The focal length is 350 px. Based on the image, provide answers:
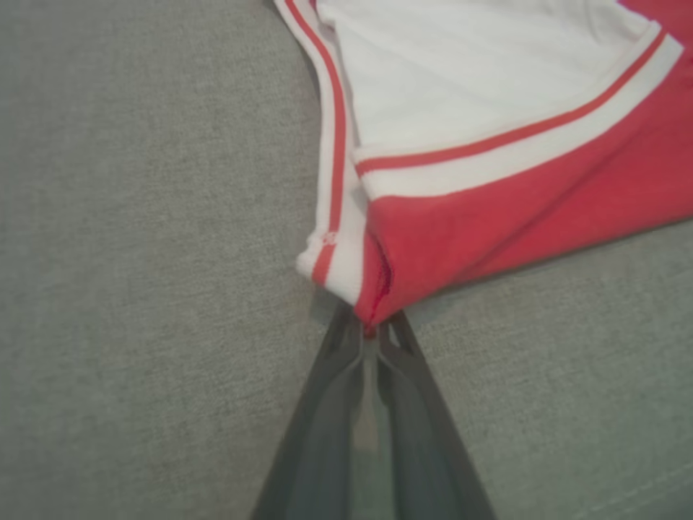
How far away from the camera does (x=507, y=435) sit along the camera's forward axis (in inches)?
4.02

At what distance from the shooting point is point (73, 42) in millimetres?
156

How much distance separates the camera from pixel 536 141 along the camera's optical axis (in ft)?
0.380

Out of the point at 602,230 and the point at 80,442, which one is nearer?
the point at 80,442

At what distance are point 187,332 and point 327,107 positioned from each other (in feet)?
0.294

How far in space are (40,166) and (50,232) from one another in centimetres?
2.8

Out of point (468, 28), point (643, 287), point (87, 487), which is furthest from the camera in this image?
point (468, 28)

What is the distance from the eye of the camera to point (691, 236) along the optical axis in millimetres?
124

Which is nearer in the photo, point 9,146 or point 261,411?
point 261,411

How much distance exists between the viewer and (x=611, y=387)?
107 millimetres

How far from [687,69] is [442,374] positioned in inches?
6.41

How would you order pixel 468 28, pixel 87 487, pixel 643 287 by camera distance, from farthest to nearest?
pixel 468 28, pixel 643 287, pixel 87 487

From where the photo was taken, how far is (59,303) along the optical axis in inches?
4.31

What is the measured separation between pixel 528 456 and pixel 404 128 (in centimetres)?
11.2

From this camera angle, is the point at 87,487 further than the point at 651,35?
No

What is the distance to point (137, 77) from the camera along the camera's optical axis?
0.146m

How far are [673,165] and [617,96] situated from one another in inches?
1.35

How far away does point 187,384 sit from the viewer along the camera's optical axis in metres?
0.103

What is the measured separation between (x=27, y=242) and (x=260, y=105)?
90 millimetres

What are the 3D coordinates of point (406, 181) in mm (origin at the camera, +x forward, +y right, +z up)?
(110, 19, 24)

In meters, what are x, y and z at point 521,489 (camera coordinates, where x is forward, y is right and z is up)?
(0.098, 0.053, -0.069)

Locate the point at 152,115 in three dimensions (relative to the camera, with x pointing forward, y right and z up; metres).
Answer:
(0.137, -0.071, 0.053)

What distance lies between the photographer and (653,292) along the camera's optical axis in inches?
4.60
